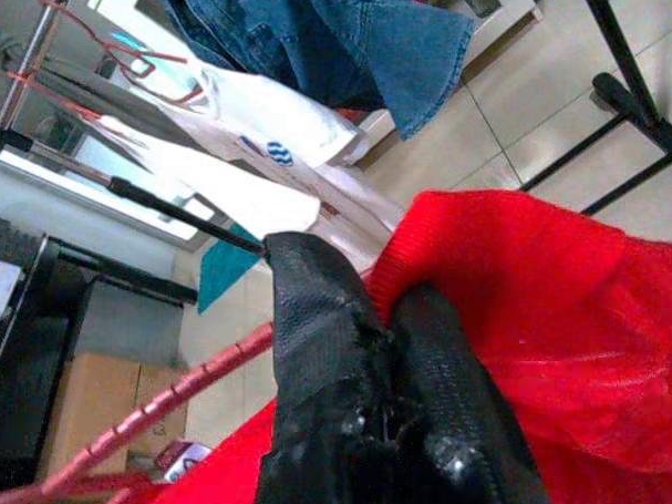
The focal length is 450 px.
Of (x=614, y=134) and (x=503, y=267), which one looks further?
(x=614, y=134)

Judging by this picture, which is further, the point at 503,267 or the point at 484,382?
the point at 503,267

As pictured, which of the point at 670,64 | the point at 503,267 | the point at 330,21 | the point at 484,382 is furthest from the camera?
the point at 670,64

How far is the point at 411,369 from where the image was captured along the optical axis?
0.212 ft

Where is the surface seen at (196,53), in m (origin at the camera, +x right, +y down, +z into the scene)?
(-0.175, -0.248, 0.556)

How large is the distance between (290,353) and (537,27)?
1.406 m

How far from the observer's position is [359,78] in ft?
1.788

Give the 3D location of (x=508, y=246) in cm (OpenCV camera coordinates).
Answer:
(3.6, -0.1, 9.2)

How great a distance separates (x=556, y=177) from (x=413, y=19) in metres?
0.661

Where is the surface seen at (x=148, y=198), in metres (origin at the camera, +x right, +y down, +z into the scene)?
(-0.307, -0.087, 0.730)

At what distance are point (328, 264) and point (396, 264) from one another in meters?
0.012

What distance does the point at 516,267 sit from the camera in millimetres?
96

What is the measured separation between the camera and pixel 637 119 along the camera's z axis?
887 millimetres

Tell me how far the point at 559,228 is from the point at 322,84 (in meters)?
0.494

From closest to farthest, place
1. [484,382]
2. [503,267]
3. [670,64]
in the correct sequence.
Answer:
1. [484,382]
2. [503,267]
3. [670,64]

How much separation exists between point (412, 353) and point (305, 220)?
545 mm

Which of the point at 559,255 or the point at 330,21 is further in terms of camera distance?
the point at 330,21

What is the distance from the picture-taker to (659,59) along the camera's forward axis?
92.4 centimetres

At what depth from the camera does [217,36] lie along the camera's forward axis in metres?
0.497

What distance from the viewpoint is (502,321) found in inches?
4.18

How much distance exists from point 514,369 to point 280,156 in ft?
1.853

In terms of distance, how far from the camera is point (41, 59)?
1.883 feet

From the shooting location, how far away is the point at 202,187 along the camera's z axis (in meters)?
0.580
